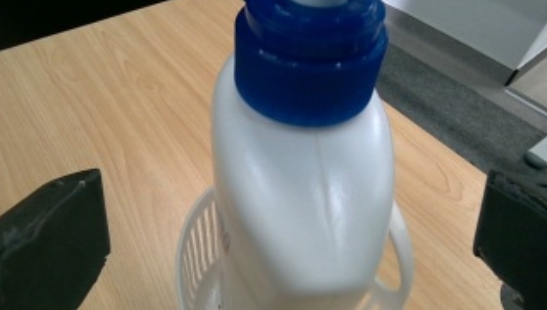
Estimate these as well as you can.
What's the range from the camera to the smooth white plastic pump bottle seen at 307,202? (in inches)
3.4 inches.
How much distance separates the camera from the spot at 368,178? (in inches)
3.6 inches.
How far is it from the smooth white plastic pump bottle seen at 307,202 over to the spot at 248,210? (in inches)
0.6 inches.
